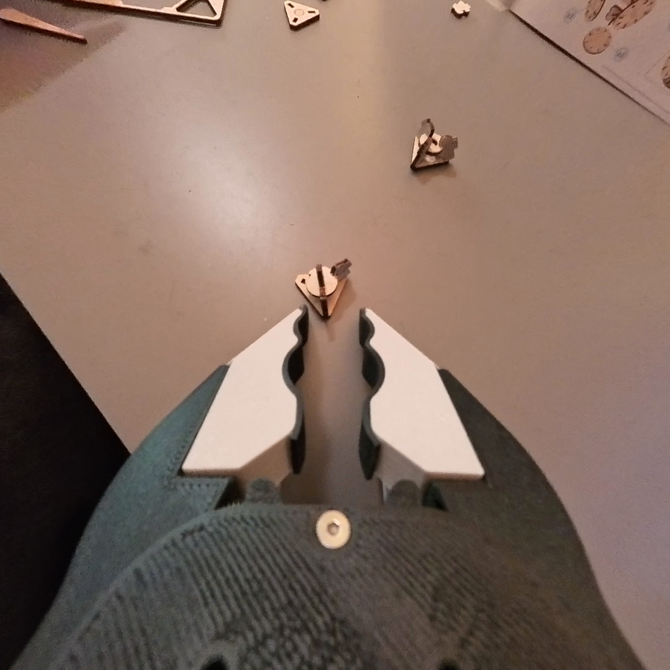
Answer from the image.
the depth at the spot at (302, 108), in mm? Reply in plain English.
Maybe 202 mm.
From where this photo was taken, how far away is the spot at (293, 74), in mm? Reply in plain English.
Somewhere near 210 mm.
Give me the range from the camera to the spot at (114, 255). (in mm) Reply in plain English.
About 157 mm from the camera.
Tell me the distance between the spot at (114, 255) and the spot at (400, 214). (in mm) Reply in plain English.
roughly 172 mm
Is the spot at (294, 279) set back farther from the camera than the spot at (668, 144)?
Nope.
